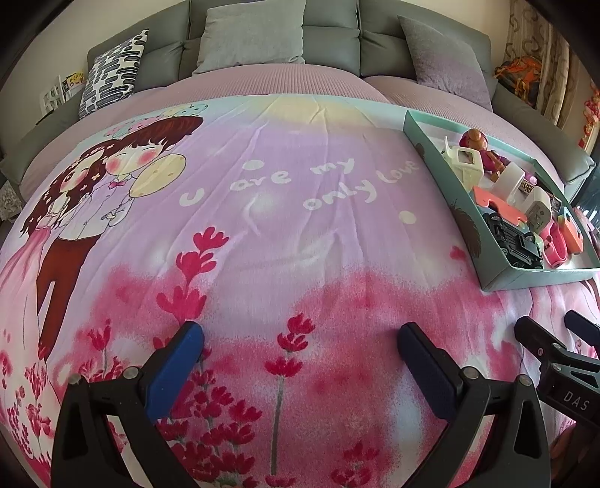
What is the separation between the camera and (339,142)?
0.211 m

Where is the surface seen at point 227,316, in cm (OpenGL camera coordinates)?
(-3.6, -2.9, -10.9)

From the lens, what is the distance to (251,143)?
207 mm

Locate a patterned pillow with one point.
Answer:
(113, 71)

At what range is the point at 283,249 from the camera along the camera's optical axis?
13.4cm

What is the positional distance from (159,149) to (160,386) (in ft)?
0.816

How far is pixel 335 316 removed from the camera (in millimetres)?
111

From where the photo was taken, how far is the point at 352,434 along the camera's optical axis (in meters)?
0.076

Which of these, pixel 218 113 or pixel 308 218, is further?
pixel 218 113

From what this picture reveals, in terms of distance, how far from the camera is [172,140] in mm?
216

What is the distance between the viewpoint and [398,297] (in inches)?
4.58

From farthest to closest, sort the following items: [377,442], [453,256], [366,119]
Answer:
[366,119]
[453,256]
[377,442]

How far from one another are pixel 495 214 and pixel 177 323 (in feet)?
0.722

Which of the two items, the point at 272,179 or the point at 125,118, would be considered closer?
the point at 272,179

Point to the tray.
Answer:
(525, 280)

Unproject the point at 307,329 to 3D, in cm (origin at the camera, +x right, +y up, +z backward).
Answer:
(0.4, -3.4, -10.6)

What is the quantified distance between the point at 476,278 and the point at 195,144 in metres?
0.283

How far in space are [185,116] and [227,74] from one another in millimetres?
377

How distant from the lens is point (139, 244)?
0.133m
